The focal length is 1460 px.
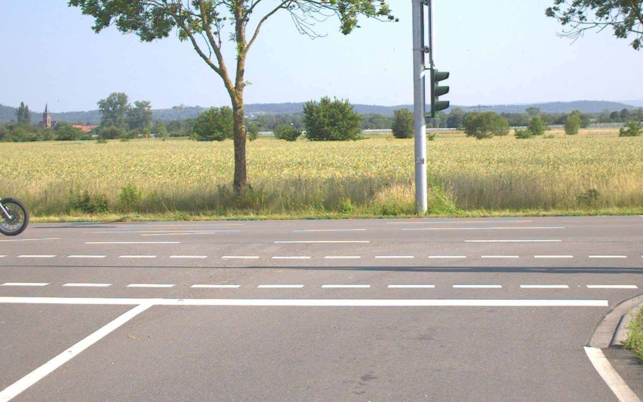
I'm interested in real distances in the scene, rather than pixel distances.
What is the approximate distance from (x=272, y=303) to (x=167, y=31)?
34715mm

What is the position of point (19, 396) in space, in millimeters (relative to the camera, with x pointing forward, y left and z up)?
(8977, 1845, -1185)

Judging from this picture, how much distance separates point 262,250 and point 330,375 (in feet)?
36.2

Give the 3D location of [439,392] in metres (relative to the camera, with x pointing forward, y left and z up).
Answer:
(9.08, -0.73, -1.18)

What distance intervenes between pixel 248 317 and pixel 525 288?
12.0 feet

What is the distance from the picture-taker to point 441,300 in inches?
553

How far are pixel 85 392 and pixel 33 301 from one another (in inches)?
209

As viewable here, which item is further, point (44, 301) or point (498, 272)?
point (498, 272)

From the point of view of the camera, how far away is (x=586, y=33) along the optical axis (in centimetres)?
4356

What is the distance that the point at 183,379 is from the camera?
32.0 feet

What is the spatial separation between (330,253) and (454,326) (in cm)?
845

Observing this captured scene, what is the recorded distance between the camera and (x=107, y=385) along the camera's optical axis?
9428mm

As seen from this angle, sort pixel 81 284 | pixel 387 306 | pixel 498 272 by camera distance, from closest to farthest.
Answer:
pixel 387 306, pixel 81 284, pixel 498 272

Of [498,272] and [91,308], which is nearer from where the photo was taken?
[91,308]

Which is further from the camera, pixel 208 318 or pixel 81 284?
pixel 81 284

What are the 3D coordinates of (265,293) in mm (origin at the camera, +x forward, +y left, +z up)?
(14973, 571, -935)

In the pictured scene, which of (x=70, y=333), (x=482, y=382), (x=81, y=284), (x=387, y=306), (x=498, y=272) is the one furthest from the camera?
(x=498, y=272)

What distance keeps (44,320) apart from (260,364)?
313 centimetres

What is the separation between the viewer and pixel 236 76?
43374 millimetres

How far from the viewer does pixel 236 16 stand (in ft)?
146

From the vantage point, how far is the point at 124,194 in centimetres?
4433

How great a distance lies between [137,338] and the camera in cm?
1150

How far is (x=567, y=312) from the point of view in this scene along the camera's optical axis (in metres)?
13.1
